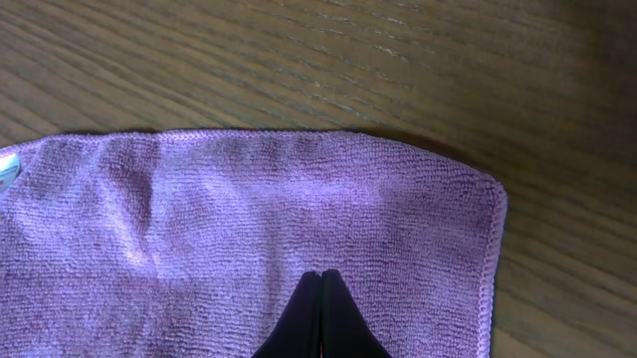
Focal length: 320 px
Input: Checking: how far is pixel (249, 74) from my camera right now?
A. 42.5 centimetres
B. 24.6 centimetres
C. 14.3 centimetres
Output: C
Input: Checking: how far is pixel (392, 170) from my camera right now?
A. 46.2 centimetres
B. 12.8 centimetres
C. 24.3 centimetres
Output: B
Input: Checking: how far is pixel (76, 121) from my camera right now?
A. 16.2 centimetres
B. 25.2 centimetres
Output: A
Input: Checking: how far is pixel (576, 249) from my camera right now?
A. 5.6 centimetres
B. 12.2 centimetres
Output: B
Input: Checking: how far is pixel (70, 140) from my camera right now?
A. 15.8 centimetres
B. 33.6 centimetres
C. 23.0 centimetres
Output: A
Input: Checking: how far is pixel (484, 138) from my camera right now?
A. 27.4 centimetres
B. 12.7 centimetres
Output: B
